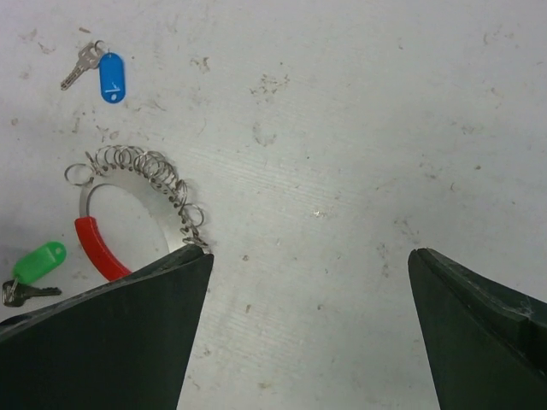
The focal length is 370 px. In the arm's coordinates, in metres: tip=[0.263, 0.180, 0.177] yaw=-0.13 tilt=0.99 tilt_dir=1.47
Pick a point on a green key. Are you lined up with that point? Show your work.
Green key: at (41, 260)
Where the gripper would land if lowered straight down: (319, 248)
Error right in the picture: about -0.249 m
Error up in the picture: about -0.011 m
Picture right, in the arm's axes = (cos(yaw), sin(yaw)) = (cos(-0.13), sin(-0.13)) = (0.992, -0.130)
Picture up, in the arm's axes = (-sin(yaw), cos(yaw)) = (0.130, 0.992)
Move = error right * picture right + error up * picture up = -0.249 * (0.992, -0.130) + (-0.011) * (0.130, 0.992) = (-0.248, 0.021) m
New position = tip + move = (0.263, 0.180) + (-0.248, 0.021) = (0.015, 0.201) m
Distance to move = sqrt((-0.248)^2 + 0.021^2) = 0.249 m
Lined up (within 0.02 m)? 0.249 >= 0.02, so no
